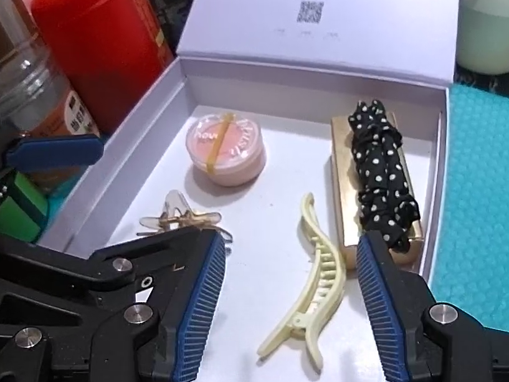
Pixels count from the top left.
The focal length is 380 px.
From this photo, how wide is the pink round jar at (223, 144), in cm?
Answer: It's about 5.2 centimetres across.
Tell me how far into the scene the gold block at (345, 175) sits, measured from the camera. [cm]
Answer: About 23.0 centimetres.
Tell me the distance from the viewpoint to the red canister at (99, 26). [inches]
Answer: I'd say 10.6 inches.
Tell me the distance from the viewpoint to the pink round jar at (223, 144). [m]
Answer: 0.266 metres from the camera.
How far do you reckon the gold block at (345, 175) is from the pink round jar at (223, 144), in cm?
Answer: I get 8.9 centimetres.
